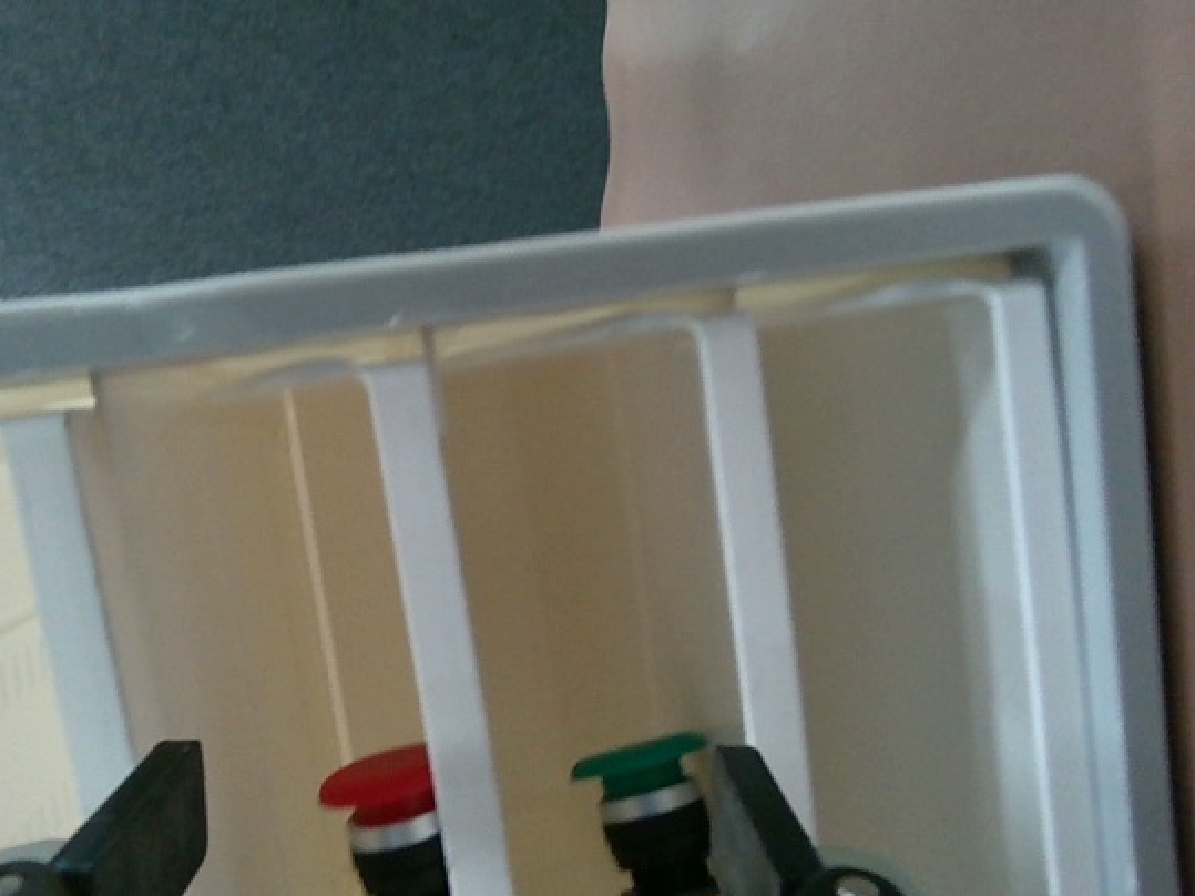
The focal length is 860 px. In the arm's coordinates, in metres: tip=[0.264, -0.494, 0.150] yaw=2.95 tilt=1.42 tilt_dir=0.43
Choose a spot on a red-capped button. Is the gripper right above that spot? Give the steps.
Red-capped button: at (386, 790)
Going straight down, the gripper lands at: (1111, 666)
Offset right in the picture ≈ -0.029 m
Offset up in the picture ≈ -0.045 m
Picture right, in the arm's axes = (cos(yaw), sin(yaw)) = (cos(2.95), sin(2.95)) = (-0.982, 0.190)
Picture up, in the arm's axes = (-sin(yaw), cos(yaw)) = (-0.190, -0.982)
Move = offset right * picture right + offset up * picture up = -0.029 * (-0.982, 0.190) + (-0.045) * (-0.190, -0.982) = (0.037, 0.039) m
Goal = tip + move = (0.264, -0.494) + (0.037, 0.039) = (0.301, -0.455) m
Length of the move = sqrt(0.037^2 + 0.039^2) = 0.054 m
Lined up (within 0.02 m)? 0.054 >= 0.02, so no
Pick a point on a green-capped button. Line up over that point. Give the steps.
Green-capped button: at (650, 781)
Going straight down, the gripper lands at: (1111, 666)
Offset right in the picture ≈ -0.025 m
Offset up in the picture ≈ -0.057 m
Picture right, in the arm's axes = (cos(yaw), sin(yaw)) = (cos(2.95), sin(2.95)) = (-0.982, 0.190)
Picture up, in the arm's axes = (-sin(yaw), cos(yaw)) = (-0.190, -0.982)
Move = offset right * picture right + offset up * picture up = -0.025 * (-0.982, 0.190) + (-0.057) * (-0.190, -0.982) = (0.035, 0.051) m
Goal = tip + move = (0.264, -0.494) + (0.035, 0.051) = (0.299, -0.443) m
Length of the move = sqrt(0.035^2 + 0.051^2) = 0.062 m
Lined up to begin with (within 0.02 m)? 0.062 >= 0.02, so no
